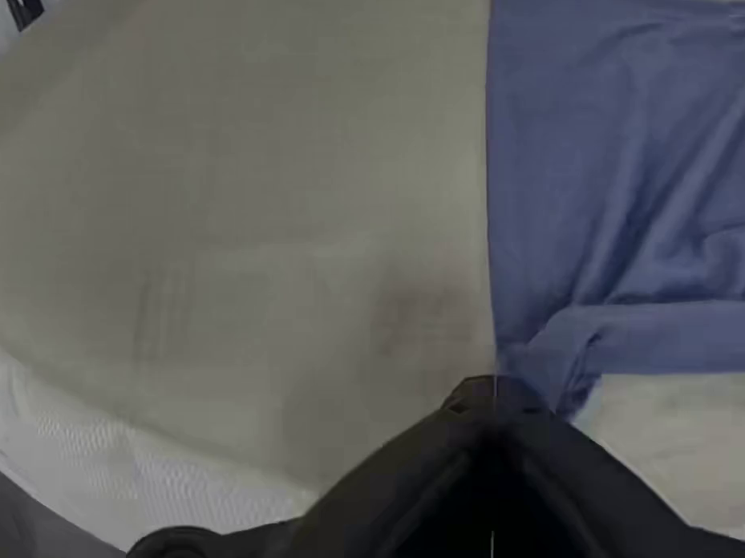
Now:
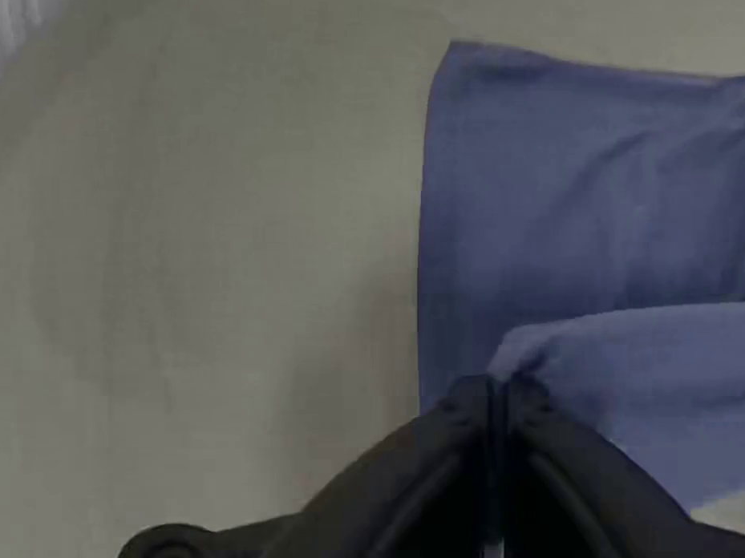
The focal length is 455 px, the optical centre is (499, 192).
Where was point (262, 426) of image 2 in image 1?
[357, 166]
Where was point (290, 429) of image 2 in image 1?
[382, 167]
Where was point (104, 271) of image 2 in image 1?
[214, 81]
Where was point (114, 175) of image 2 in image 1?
[222, 25]
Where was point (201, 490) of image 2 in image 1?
[291, 214]
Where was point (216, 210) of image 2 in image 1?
[321, 42]
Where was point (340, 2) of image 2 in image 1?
out of view
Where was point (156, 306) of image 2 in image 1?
[265, 98]
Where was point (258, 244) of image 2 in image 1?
[359, 60]
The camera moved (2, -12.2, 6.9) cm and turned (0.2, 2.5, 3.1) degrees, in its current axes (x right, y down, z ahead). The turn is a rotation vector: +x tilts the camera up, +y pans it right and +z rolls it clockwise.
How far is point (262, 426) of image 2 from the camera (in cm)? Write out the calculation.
In image 1: (357, 166)
Lens distortion: too large to triangulate
Depth by eye ~ 18.1 cm
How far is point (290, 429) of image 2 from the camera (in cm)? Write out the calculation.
In image 1: (382, 167)
Lens distortion: too large to triangulate
Depth by eye ~ 18.3 cm
